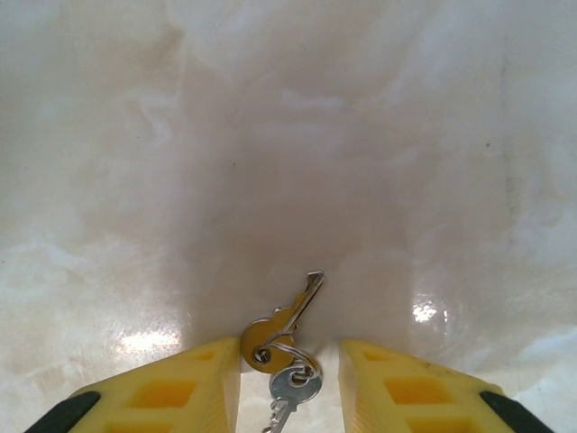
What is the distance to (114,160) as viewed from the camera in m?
0.079

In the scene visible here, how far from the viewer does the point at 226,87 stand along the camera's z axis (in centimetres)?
7.4

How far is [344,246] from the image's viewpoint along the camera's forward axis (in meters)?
0.084

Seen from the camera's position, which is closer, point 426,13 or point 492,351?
point 426,13

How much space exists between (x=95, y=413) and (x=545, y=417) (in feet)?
0.364

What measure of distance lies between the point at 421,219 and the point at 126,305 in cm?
7.6

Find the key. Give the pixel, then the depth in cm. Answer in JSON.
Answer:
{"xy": [281, 323], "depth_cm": 8.9}

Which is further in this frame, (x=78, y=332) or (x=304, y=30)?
(x=78, y=332)

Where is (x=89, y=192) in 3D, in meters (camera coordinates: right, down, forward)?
(-0.046, -0.006, 0.082)

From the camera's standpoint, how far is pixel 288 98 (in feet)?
0.245

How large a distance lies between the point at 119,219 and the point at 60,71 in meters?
0.034

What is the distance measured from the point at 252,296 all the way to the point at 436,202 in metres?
0.049

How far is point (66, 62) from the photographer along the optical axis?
74 millimetres

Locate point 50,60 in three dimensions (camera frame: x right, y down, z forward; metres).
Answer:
(-0.050, -0.034, 0.074)

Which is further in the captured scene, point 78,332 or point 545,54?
point 78,332

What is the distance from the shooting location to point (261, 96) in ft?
0.245

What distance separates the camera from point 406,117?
0.246 feet

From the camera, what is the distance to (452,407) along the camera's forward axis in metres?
0.059
